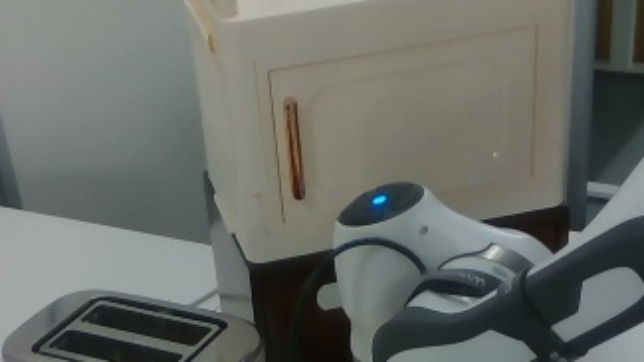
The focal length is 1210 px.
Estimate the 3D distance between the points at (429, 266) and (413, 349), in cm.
10.9
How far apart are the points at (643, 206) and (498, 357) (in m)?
0.137
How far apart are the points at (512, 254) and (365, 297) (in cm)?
11.7
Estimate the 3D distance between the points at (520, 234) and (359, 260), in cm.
12.0
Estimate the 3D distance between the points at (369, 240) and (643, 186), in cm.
23.0
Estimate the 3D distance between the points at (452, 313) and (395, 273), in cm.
10.2
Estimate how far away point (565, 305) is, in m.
0.744
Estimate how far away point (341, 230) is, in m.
0.905
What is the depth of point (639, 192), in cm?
71.7
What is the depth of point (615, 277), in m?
0.721
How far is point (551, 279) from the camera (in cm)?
74.3
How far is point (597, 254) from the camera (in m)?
0.722
